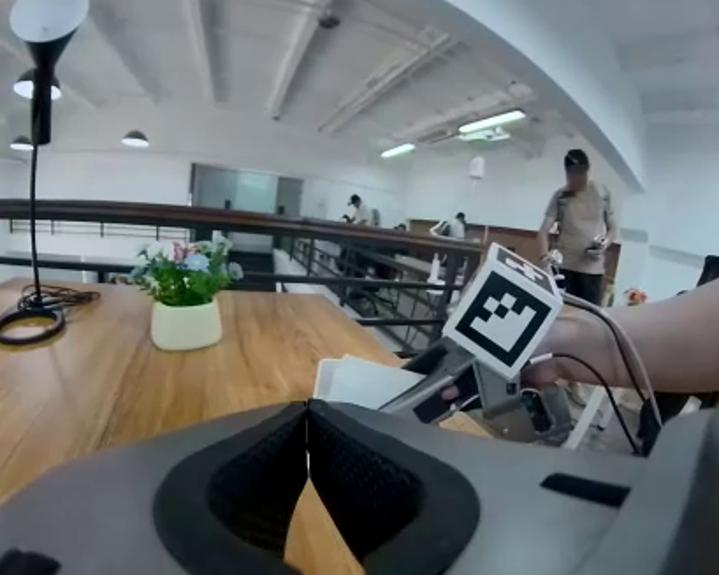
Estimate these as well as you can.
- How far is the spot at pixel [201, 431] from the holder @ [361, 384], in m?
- approx. 0.2 m
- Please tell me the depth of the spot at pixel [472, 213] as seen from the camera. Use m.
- approx. 4.9 m
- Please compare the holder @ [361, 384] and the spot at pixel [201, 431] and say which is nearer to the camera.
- the spot at pixel [201, 431]
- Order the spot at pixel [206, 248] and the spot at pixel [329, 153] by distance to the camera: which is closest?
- the spot at pixel [206, 248]
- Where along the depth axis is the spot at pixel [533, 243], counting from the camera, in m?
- approx. 4.0 m
